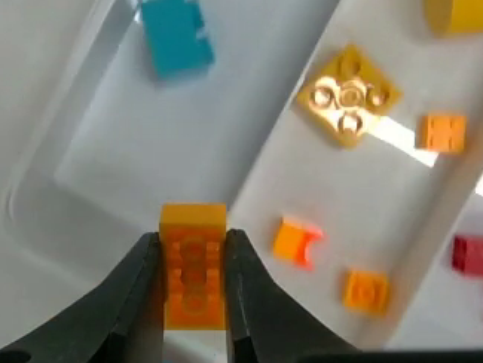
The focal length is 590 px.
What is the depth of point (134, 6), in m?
0.256
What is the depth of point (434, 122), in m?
0.247
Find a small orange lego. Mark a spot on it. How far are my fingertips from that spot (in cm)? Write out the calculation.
Where the fingertips would meet: pixel (196, 244), depth ≈ 14.9 cm
Small orange lego: pixel (440, 130), depth ≈ 24.8 cm
Ahead = object depth − fingertip depth = 24.8 − 14.9 = 9.9 cm
Right of the fingertips ≈ 10.0 cm
Down from the fingertips ≈ -3.5 cm
Straight-line distance = √(ahead² + right² + down²) = √(9.9² + 10.0² + (-3.5)²) = 14.5 cm
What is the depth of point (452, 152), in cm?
25.6
